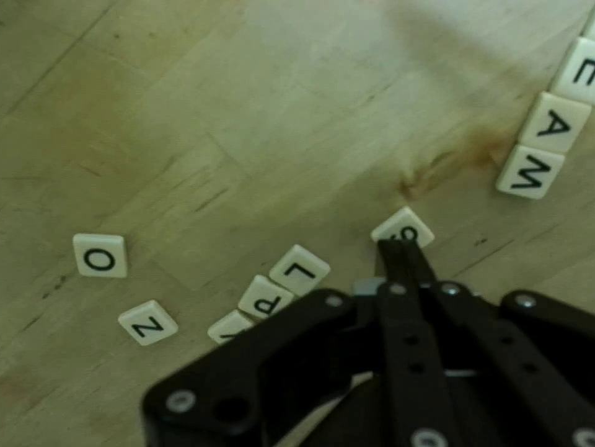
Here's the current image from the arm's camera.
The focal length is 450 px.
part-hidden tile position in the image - <406, 228>
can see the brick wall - no
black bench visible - no
